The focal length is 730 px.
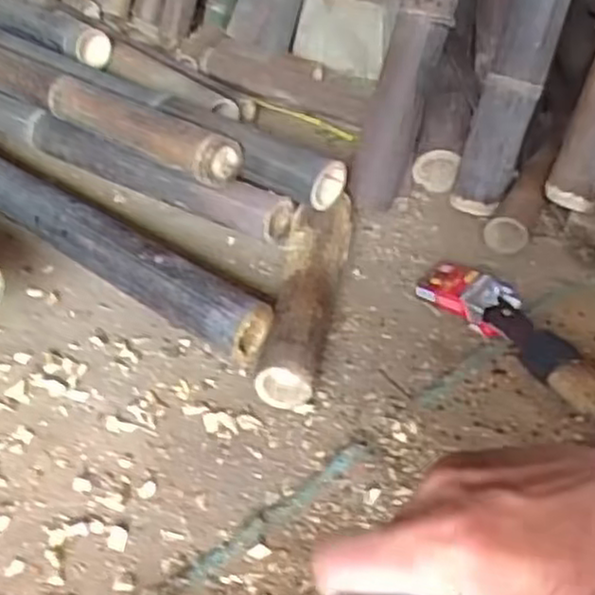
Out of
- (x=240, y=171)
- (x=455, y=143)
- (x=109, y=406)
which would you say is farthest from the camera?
(x=455, y=143)

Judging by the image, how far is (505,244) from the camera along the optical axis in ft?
3.133

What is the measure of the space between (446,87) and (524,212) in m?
0.310

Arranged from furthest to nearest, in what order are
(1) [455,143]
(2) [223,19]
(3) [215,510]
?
(2) [223,19] > (1) [455,143] > (3) [215,510]

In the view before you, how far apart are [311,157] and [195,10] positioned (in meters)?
0.796

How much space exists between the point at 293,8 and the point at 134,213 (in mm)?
688

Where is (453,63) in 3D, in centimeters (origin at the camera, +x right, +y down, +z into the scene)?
(25.5, -38.2, 120.1)

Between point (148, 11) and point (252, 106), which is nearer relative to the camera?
point (252, 106)

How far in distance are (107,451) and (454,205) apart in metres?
0.589

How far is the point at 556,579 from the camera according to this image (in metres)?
0.281

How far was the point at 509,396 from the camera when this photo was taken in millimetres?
772

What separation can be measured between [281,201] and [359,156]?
14.2 centimetres

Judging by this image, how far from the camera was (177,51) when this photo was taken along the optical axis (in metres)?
1.431

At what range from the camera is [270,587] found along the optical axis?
588 millimetres

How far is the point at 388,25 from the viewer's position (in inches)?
51.23

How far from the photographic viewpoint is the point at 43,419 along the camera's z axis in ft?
2.319

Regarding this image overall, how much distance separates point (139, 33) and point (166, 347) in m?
0.973

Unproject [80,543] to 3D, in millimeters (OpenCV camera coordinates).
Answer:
(-180, 204, 609)

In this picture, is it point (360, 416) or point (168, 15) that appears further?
point (168, 15)

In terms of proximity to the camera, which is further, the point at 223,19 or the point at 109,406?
the point at 223,19

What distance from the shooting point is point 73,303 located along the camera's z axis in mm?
841

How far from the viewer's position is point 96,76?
1077mm

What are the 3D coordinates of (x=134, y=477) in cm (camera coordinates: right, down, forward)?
(-14.7, 16.2, 66.3)
